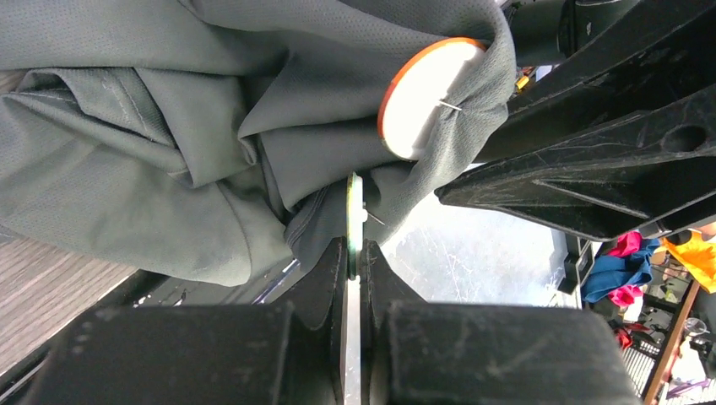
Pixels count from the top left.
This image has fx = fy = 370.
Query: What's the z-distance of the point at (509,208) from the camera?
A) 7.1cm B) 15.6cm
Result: B
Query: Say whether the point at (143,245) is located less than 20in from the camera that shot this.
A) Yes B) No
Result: A
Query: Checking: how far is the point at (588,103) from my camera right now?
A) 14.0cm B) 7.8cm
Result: A
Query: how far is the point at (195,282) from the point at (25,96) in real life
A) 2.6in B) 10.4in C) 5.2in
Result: C
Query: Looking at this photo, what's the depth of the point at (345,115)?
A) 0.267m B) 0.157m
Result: B
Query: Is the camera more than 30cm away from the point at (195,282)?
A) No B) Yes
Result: A
